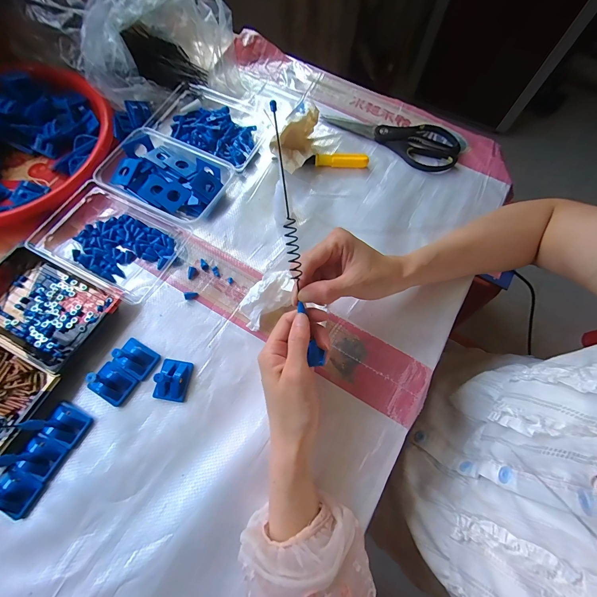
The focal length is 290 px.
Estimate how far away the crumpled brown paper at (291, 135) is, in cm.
43.0
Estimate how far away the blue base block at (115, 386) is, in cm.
31.4
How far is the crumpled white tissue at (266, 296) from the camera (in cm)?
35.8
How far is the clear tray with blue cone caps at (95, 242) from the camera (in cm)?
38.5
